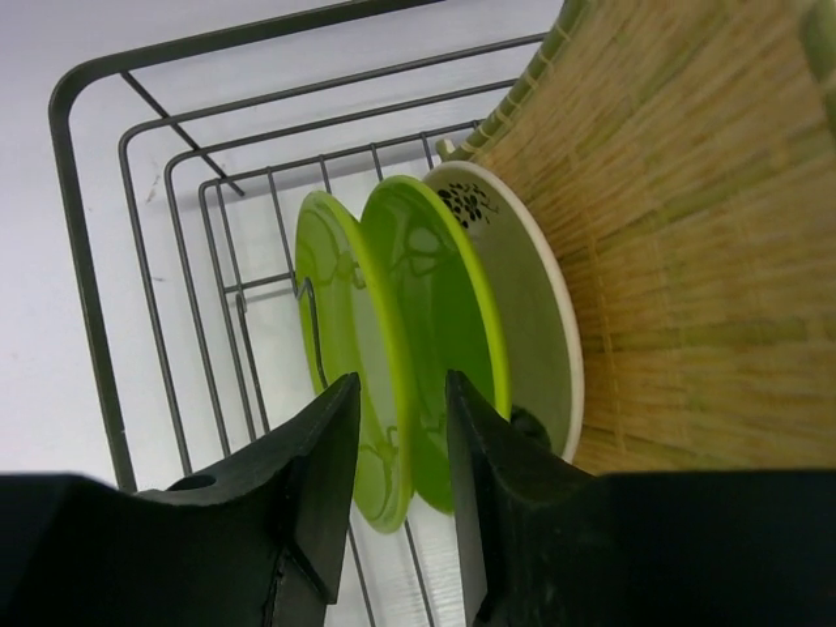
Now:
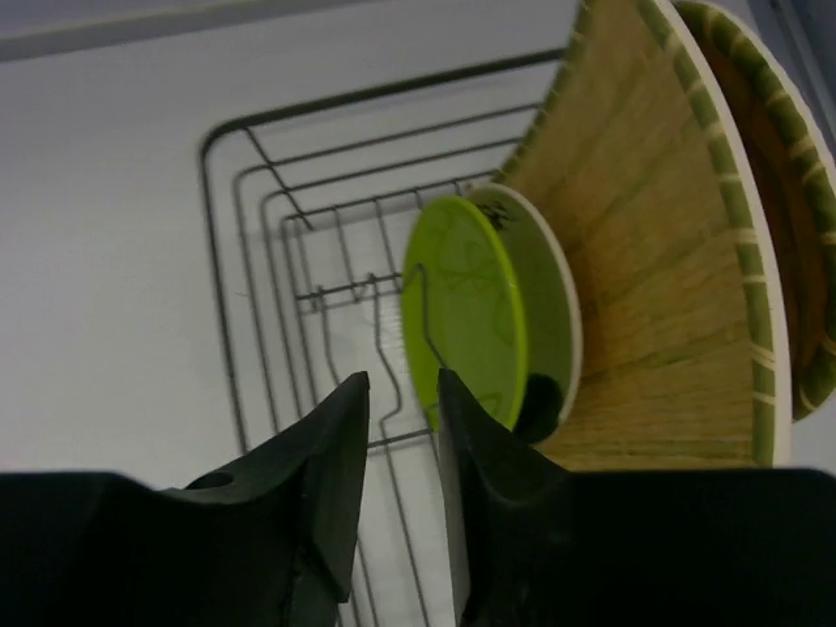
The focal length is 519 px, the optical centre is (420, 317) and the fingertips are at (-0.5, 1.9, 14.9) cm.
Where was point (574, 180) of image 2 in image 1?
[583, 166]
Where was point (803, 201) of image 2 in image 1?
out of view
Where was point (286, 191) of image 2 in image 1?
[200, 151]
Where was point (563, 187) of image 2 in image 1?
[567, 171]
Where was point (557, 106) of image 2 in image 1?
[565, 54]
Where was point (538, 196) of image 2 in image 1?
[530, 174]
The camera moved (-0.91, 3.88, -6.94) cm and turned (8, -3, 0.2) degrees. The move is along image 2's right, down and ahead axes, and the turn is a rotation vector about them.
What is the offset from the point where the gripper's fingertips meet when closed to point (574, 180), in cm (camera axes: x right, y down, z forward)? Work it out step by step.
Same point in image 1: (583, 166)
Lens distortion: small
Corrected for the turn = (583, 166) rotated by (-8, 3, -0.2) degrees = (608, 239)
Shift in y = 239 - 180 = 59 px
Pixels from centre = 239 - 317 = -78 px
Depth = (focal length * move down - pixels from centre * move ahead) / shift = (519 * 3.88 - (-78) * (-6.94)) / 59 = (2013.72 - 541.32) / 59 = 1472.4 / 59 = 25.0 cm
Right of the camera = (x - centre x) * depth / focal length = (574 - 420) * 25.0 / 519 = 7.4 cm
Down from the camera = (y - centre y) * depth / focal length = (180 - 317) * 25.0 / 519 = -6.6 cm
Offset = (right, down, depth) - fingertips = (7.4, -6.6, 25.0) - (-0.5, 1.9, 14.9) = (7.9, -8.5, 10.1) cm
Between the fingers? no
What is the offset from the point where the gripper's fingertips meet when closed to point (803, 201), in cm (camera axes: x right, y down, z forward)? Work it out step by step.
Same point in image 1: out of view, so can't triangulate
Depth by eye ≈ 14.4 cm
Right of the camera ≈ 10.8 cm
Down from the camera ≈ -3.3 cm
Offset = (right, down, depth) - fingertips = (10.8, -3.3, 14.4) - (-0.5, 1.9, 14.9) = (11.3, -5.2, -0.5) cm
Between the fingers? no
